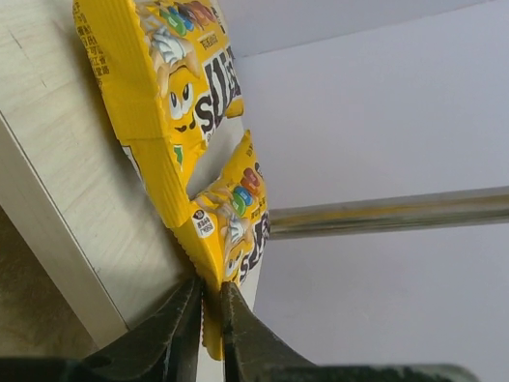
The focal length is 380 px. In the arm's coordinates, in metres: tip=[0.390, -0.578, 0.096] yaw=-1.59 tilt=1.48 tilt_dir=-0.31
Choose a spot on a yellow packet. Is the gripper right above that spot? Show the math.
Yellow packet: pixel (159, 53)
Where the gripper would land: (50, 306)
Gap right in the image ≈ -0.073 m (as if seen from straight overhead; perspective puts the point's pixel right of the landing spot)
Gap up in the image ≈ 0.047 m
Image right, in the arm's axes = (cos(yaw), sin(yaw)) = (cos(-1.59), sin(-1.59)) = (-0.019, -1.000)
Image up, in the arm's axes = (-sin(yaw), cos(yaw)) = (1.000, -0.019)
Move = gap right * image right + gap up * image up = -0.073 * (-0.019, -1.000) + 0.047 * (1.000, -0.019) = (0.048, 0.072) m
Goal = tip + move = (0.390, -0.578) + (0.048, 0.072) = (0.438, -0.506) m
Distance to move = sqrt(0.048^2 + 0.072^2) = 0.087 m
Lined up (within 0.02 m)? 0.087 >= 0.02, so no
